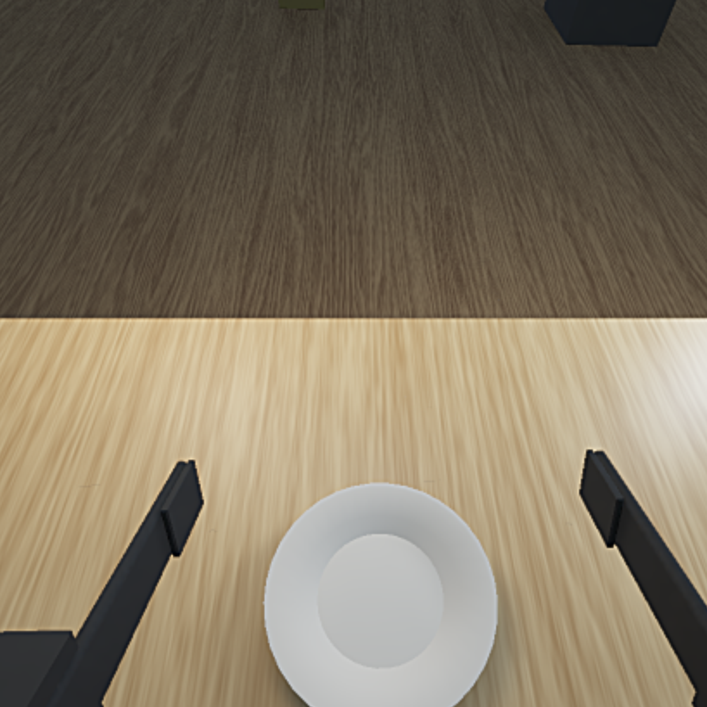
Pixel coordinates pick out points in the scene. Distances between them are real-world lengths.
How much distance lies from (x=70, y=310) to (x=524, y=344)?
1360mm

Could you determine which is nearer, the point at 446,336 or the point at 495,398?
the point at 495,398

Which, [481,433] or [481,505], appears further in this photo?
[481,433]

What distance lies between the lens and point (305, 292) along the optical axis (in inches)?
59.88

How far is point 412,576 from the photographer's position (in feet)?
1.213

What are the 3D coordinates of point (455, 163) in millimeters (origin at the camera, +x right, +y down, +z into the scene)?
(386, -714, 1959)

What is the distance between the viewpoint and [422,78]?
2.404 meters

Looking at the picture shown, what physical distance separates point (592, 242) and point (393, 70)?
1.379 metres

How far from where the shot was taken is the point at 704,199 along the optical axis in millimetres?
1821

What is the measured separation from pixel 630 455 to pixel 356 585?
0.838ft

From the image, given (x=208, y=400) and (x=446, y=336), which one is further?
(x=446, y=336)

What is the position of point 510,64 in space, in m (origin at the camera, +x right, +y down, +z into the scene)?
(0.763, -1.393, 2.510)

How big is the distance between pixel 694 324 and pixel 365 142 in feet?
5.705

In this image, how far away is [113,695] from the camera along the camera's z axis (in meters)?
0.331

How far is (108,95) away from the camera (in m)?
2.265

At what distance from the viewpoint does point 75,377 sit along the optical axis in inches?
19.25

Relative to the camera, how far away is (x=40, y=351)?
508mm
